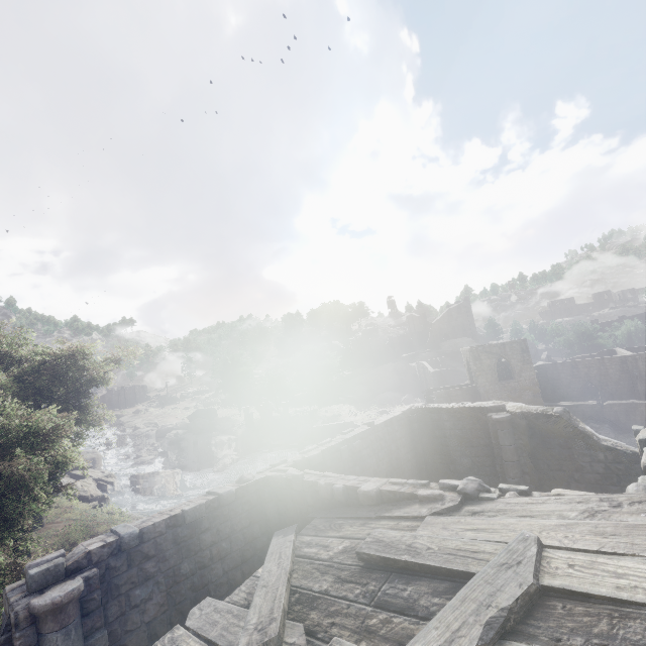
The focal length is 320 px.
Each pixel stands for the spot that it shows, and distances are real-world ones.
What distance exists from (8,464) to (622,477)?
19.5 m

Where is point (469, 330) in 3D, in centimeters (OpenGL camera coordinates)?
(3592, -185, -7900)

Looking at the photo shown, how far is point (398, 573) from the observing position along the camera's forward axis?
513 cm

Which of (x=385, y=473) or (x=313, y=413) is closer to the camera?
(x=385, y=473)

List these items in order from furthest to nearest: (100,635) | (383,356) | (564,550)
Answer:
(383,356), (100,635), (564,550)

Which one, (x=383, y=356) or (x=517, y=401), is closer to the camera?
(x=517, y=401)

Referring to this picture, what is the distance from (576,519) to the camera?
4660 mm

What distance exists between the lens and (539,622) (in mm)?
3469

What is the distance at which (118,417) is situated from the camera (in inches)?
3105

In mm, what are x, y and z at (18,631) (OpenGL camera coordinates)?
(-5388, -5460, -5719)

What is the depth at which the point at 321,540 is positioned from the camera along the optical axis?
23.8 ft

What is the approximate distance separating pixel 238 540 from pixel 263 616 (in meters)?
4.75

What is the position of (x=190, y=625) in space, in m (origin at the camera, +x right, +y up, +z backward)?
(-2.51, -5.73, -6.12)

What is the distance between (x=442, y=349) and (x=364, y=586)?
74.7 meters

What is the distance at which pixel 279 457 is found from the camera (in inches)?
1766

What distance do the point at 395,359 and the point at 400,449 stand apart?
2462 inches

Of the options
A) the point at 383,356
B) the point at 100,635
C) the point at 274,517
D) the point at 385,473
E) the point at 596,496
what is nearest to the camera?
the point at 596,496

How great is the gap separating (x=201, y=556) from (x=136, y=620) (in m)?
1.66

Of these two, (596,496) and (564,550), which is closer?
(564,550)

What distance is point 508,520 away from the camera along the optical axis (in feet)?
17.1

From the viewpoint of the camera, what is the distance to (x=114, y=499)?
35.4 metres

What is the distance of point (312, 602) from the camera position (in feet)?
17.5

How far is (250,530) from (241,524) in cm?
39
